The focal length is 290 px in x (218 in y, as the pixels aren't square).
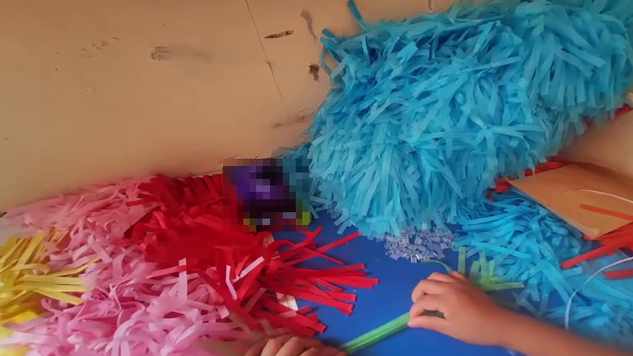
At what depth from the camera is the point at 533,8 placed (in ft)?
1.06

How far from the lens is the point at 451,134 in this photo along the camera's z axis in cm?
38.7

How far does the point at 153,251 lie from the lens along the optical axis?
0.46 m

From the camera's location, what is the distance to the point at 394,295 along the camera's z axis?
1.268ft

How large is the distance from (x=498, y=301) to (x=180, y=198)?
0.56 meters

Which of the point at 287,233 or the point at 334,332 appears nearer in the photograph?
the point at 334,332

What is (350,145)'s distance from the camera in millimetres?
461

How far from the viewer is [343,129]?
0.47 m

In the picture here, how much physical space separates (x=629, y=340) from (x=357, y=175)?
0.45 meters

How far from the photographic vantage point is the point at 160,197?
0.56m

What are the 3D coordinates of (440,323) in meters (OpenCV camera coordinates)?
(0.148, 0.234, 0.322)

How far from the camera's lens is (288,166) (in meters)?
0.59

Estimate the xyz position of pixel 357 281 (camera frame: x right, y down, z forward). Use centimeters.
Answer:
(5.9, 20.0, 41.4)

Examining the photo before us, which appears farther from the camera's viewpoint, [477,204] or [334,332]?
[477,204]

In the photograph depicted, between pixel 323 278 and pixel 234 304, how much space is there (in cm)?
12.1

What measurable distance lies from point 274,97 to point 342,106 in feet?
0.41

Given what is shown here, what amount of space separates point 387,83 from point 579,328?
501mm

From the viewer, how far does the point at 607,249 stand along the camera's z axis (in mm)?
363

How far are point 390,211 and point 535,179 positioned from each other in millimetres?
275

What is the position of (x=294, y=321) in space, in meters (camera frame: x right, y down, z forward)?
(-0.028, 0.247, 0.381)
